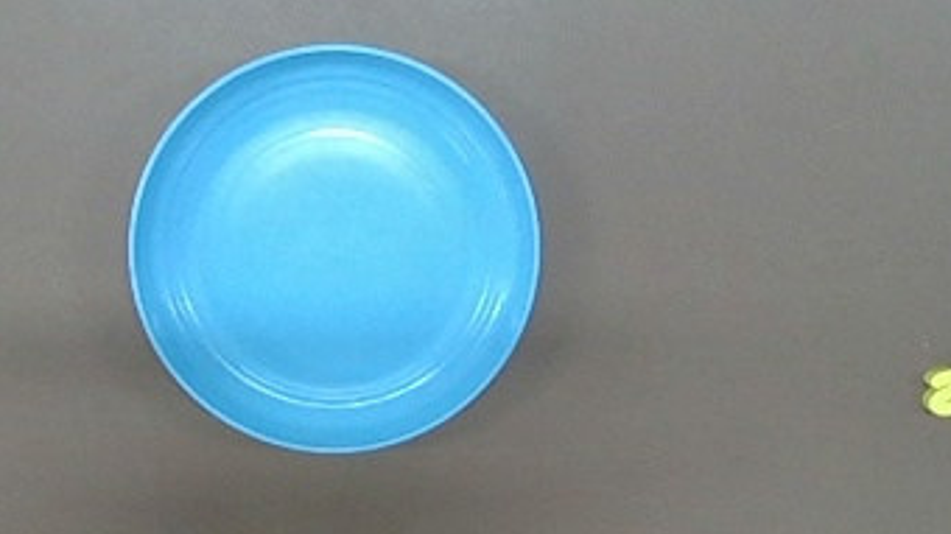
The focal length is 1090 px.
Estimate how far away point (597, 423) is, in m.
0.564
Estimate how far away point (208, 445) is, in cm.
56.7
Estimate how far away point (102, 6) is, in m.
0.514
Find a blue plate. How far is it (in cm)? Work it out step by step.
Position in the image: (337, 244)
Endpoints: (130, 248), (541, 248)
Size in pixels = 541 - 130 = 411 px
True size ≈ 19.7 cm
Depth = focal length · true size / size in pixels = 1090 · 19.7 / 411 = 52.2 cm
